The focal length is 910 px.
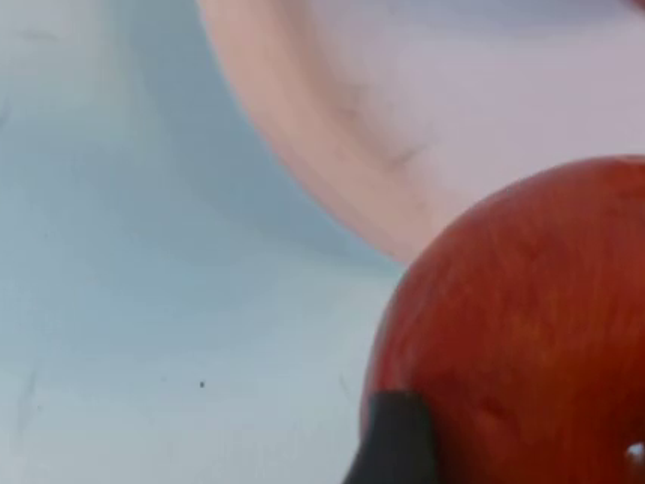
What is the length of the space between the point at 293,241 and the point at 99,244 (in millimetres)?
55

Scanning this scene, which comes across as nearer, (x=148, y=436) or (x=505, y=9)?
(x=505, y=9)

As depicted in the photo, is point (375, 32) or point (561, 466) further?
point (375, 32)

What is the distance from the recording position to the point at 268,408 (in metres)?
0.261

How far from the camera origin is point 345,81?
0.781 ft

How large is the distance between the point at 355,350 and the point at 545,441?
0.155 metres

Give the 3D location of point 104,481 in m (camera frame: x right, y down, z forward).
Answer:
(-0.065, 0.072, 0.274)

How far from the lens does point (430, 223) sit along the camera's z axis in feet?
0.781

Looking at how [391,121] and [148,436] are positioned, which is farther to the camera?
[148,436]

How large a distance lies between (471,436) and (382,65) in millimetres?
149

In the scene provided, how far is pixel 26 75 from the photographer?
0.827 feet

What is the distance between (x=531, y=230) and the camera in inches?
4.37

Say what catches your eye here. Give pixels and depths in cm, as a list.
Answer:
- apple (606, 382): 10.1 cm

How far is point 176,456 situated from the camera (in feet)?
0.881

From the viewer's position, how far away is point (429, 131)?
0.781 feet

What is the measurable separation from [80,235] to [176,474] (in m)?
0.076

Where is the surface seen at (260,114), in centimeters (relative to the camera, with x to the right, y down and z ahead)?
(-1.5, -3.1, 22.7)

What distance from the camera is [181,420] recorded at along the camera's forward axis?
266mm
